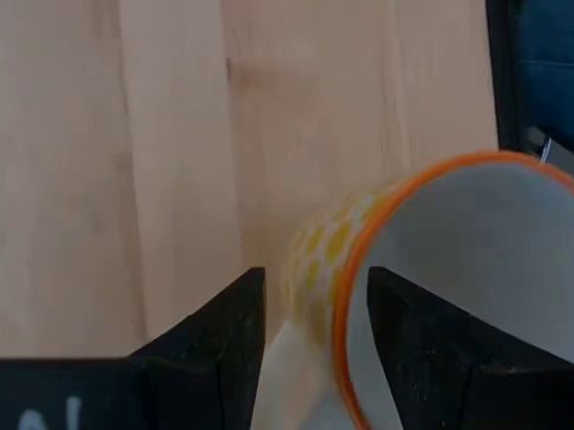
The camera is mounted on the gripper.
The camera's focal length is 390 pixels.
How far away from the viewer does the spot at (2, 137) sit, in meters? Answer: 0.168 m from the camera.
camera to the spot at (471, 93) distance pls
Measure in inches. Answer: About 9.1 in from the camera.
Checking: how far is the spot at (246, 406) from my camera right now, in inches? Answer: It's 3.2 in away.
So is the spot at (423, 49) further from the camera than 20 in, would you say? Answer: No
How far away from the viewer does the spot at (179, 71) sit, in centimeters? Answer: About 18.8 cm from the camera.
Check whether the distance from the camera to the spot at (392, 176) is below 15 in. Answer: Yes
